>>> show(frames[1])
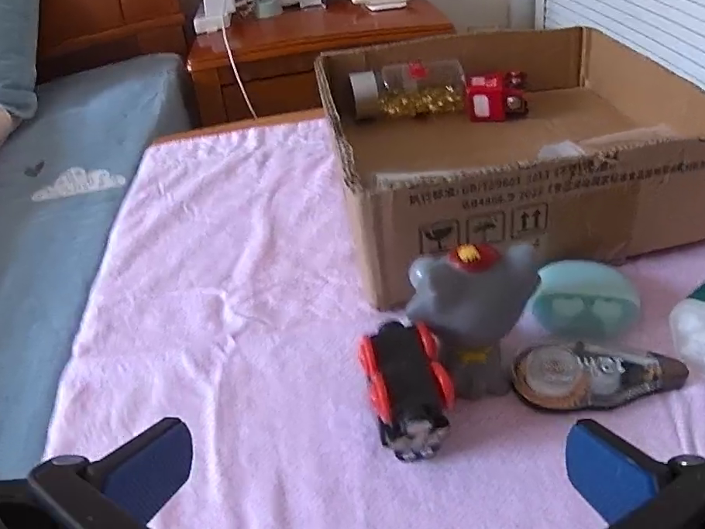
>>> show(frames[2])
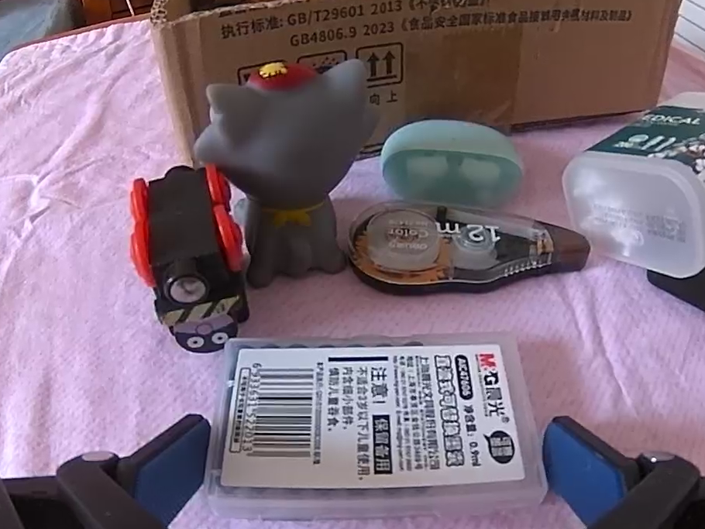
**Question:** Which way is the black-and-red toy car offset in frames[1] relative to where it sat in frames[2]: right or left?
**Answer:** Right

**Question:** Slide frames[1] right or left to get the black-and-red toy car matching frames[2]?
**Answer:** Left

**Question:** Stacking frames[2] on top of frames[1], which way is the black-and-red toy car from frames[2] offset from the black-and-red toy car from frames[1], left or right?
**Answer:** Left

